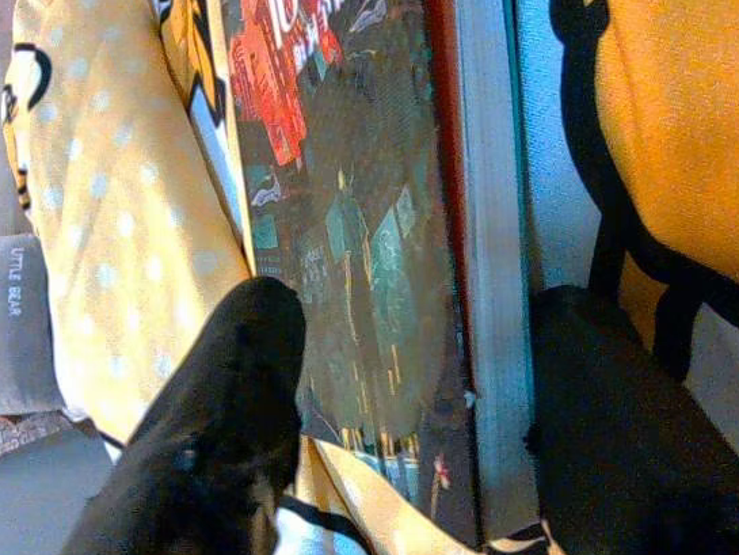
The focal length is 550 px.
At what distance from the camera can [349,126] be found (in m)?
0.125

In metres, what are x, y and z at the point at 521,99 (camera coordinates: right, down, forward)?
(0.026, -0.030, 0.093)

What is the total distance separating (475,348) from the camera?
90mm

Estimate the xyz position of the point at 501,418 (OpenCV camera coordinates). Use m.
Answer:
(0.022, 0.023, 0.091)

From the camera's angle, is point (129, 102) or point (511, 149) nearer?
point (511, 149)

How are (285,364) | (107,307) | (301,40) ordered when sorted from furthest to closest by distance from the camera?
1. (107,307)
2. (301,40)
3. (285,364)

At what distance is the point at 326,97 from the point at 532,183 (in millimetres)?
62

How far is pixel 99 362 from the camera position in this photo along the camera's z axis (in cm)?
27.2

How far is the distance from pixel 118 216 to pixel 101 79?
77mm

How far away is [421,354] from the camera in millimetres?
106

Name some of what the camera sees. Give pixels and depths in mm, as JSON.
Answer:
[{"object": "cover", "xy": [339, 201], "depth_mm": 140}]

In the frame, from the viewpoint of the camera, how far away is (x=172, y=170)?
0.858ft

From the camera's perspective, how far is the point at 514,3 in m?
0.090

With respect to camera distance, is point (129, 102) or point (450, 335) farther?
point (129, 102)

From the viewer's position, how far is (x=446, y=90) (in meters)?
0.089

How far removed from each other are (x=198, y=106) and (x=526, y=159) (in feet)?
0.738

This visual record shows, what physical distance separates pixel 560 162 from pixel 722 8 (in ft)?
0.099

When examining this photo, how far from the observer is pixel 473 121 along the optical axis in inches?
3.49
